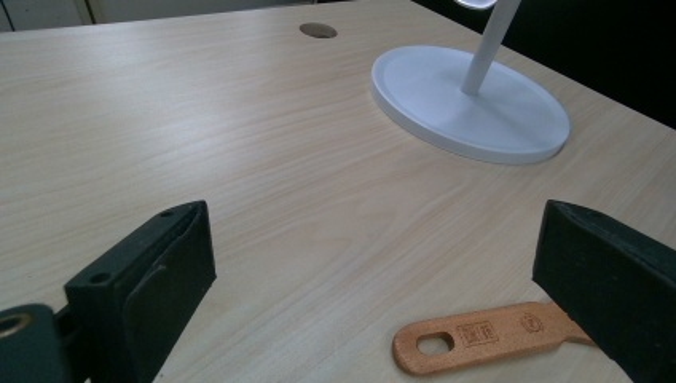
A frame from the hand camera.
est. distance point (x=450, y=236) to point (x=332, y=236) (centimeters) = 8.0
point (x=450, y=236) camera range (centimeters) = 23.1
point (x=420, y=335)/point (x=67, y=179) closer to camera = point (x=420, y=335)
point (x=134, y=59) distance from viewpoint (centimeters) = 32.5
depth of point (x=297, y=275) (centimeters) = 19.4
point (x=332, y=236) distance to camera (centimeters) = 21.6
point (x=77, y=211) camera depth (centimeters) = 20.1
